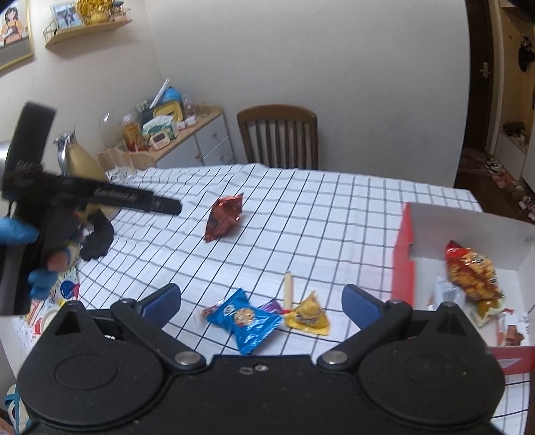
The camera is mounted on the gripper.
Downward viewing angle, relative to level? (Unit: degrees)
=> 38°
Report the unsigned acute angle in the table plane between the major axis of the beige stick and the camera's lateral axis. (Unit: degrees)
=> 85°
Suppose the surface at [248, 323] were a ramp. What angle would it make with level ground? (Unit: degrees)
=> 12°
